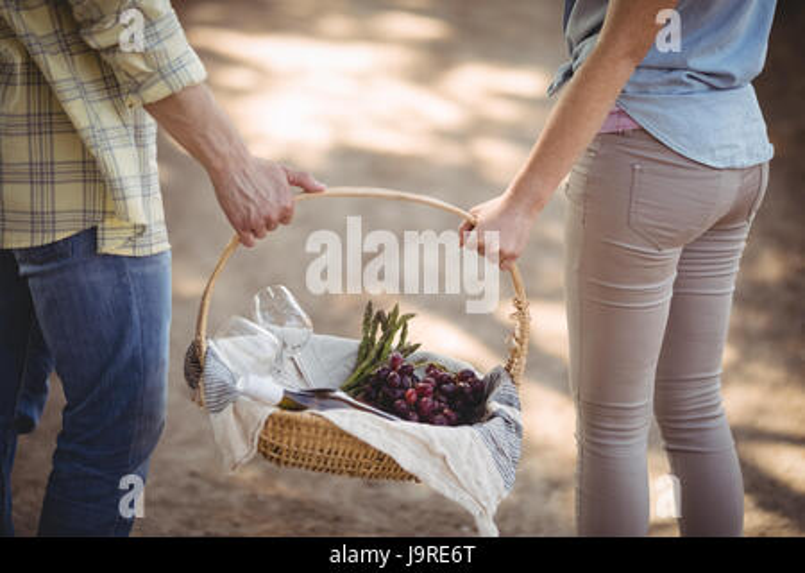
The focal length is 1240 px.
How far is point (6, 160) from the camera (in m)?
1.784
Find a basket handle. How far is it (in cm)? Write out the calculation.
Position in the image: (381, 194)
Endpoints: (217, 265), (525, 290)
Size in the image = √((525 - 217)² + (290 - 265)²) = 309 px
Real size ≈ 48.1 cm
Depth = focal length × real size / size in the image = 1240 × 48.1 / 309 = 193.0 cm
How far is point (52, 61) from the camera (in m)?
1.739
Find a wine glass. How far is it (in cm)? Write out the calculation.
Position in the image: (283, 321)
Endpoints: (272, 285), (294, 355)
Size in the image = √((294 - 272)² + (355 - 285)²) = 73 px
Real size ≈ 11.8 cm
Depth = focal length × real size / size in the image = 1240 × 11.8 / 73 = 200.4 cm
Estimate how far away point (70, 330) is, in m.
1.836
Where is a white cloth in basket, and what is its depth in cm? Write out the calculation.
Position in the image: (408, 443)
Endpoints: (186, 367), (516, 461)
Size in the image = √((516 - 186)² + (461 - 367)²) = 343 px
Real size ≈ 49.1 cm
Depth = focal length × real size / size in the image = 1240 × 49.1 / 343 = 177.5 cm
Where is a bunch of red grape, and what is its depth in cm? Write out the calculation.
Position in the image: (426, 393)
Endpoints: (367, 384), (485, 403)
Size in the image = √((485 - 367)² + (403 - 384)²) = 120 px
Real size ≈ 18.4 cm
Depth = focal length × real size / size in the image = 1240 × 18.4 / 120 = 190.1 cm
